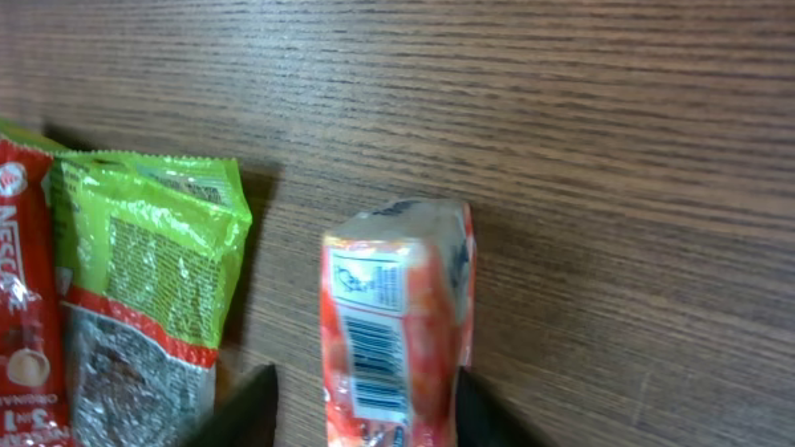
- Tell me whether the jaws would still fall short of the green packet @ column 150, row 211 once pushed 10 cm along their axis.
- No.
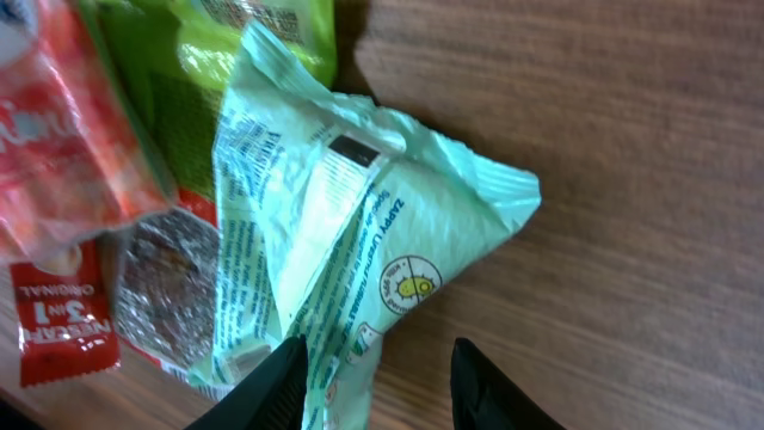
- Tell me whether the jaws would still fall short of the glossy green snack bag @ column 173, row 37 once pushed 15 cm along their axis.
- No.
